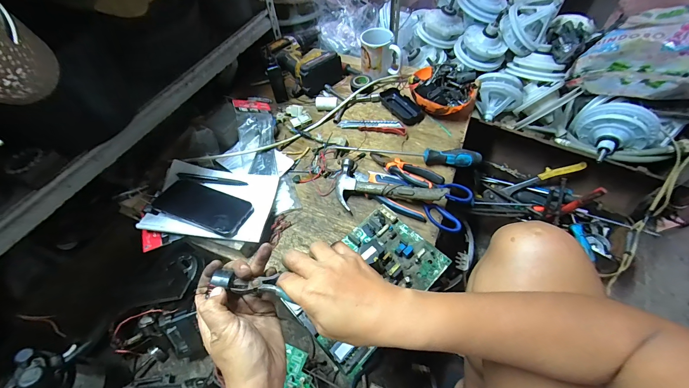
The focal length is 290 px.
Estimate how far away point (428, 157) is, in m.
0.602
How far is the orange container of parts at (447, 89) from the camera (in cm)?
67.7
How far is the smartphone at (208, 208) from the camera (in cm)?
53.1
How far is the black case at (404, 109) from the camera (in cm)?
70.8
